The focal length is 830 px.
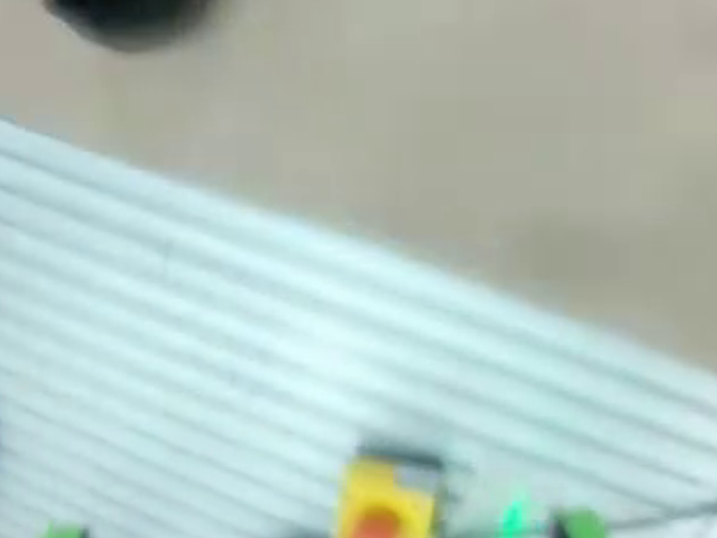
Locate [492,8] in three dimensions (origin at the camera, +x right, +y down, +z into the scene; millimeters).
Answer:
(70, -135, 417)

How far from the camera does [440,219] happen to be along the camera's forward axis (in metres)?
0.459

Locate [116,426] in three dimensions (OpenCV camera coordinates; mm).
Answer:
(-220, 143, 729)

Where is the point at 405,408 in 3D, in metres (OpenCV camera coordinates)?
(0.037, 0.109, 0.648)

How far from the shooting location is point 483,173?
445 mm

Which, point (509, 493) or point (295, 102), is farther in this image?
point (509, 493)

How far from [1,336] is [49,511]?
0.629ft

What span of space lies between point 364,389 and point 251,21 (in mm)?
315

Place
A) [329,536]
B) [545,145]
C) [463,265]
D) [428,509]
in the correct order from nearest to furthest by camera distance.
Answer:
[545,145] < [463,265] < [428,509] < [329,536]

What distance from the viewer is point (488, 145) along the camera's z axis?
17.32 inches

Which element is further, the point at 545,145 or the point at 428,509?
the point at 428,509

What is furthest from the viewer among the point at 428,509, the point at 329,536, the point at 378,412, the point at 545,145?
the point at 329,536

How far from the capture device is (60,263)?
2.269 feet

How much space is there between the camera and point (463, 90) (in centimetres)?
43.4

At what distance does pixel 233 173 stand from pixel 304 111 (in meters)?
0.058

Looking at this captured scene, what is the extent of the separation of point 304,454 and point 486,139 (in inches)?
13.82

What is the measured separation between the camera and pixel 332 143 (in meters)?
0.461

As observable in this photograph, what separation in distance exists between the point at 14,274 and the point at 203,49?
35.4 cm

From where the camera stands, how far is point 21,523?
801 mm

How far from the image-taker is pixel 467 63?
0.430m

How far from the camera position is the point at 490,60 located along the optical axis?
42.6 centimetres

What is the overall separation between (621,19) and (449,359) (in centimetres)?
30.6
